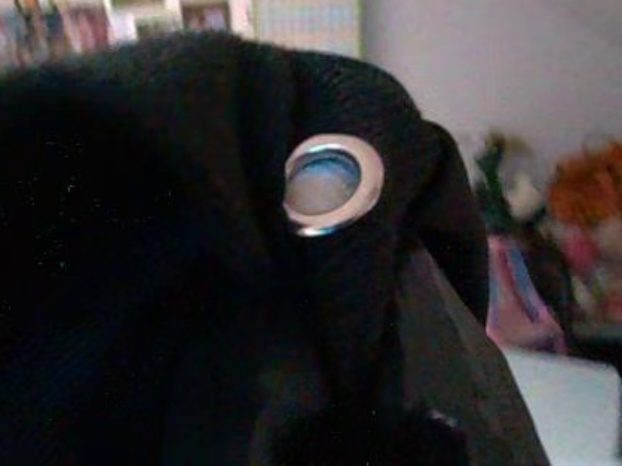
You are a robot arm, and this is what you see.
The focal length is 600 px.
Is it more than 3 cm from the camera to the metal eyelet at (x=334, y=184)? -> Yep.
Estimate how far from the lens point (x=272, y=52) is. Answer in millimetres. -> I'd estimate 75 mm.
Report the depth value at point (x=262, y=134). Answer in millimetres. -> Its depth is about 71 mm.
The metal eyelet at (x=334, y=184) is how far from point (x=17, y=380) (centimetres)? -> That's roughly 4.2 cm.
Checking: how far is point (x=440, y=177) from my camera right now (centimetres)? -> About 8.2 cm.
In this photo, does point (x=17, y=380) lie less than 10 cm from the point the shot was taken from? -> Yep.
